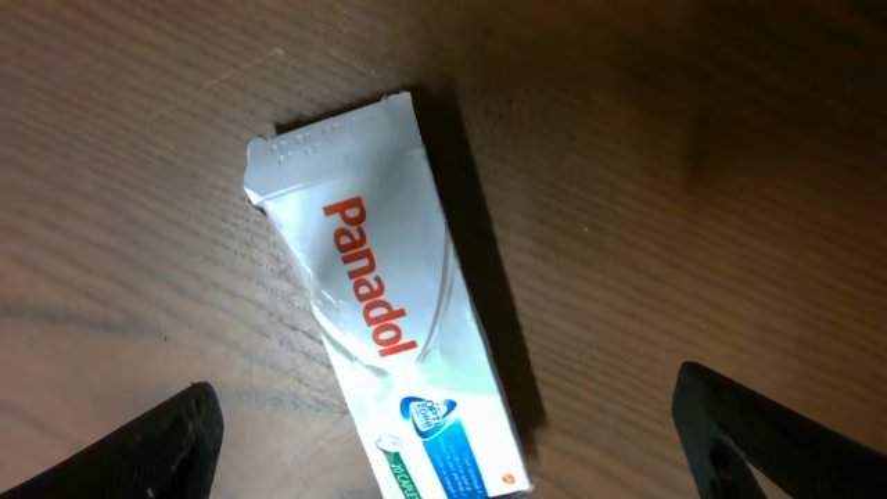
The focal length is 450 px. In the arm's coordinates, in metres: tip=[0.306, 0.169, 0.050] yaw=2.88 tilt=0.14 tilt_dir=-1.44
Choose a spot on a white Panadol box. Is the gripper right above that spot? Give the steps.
White Panadol box: pixel (395, 352)
Where the gripper would land: (446, 333)
Error right in the picture ≈ -0.014 m
Error up in the picture ≈ -0.006 m
Picture right, in the arm's axes = (cos(yaw), sin(yaw)) = (cos(2.88), sin(2.88)) = (-0.966, 0.259)
Picture up, in the arm's axes = (-sin(yaw), cos(yaw)) = (-0.259, -0.966)
Move = error right × picture right + error up × picture up = -0.014 × (-0.966, 0.259) + (-0.006) × (-0.259, -0.966) = (0.015, 0.002) m
New position = tip + move = (0.306, 0.169) + (0.015, 0.002) = (0.321, 0.171) m
Distance to move = √(0.015² + 0.002²) = 0.015 m
Lined up (within 0.02 m)? 0.015 < 0.02, so yes
